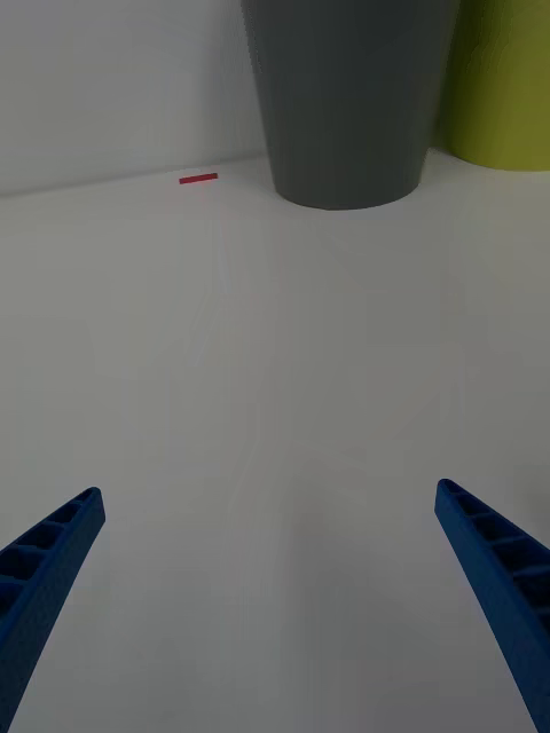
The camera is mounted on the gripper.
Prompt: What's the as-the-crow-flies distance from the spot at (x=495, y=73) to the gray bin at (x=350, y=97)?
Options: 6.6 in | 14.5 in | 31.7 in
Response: 6.6 in

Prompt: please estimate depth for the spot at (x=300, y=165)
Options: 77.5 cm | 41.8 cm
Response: 41.8 cm

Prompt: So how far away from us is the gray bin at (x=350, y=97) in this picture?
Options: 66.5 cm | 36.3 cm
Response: 36.3 cm

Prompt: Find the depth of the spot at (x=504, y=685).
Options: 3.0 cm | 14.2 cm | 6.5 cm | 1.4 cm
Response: 14.2 cm

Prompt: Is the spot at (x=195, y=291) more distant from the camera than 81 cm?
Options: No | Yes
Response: No

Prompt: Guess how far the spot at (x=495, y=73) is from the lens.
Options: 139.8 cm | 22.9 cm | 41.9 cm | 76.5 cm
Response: 41.9 cm

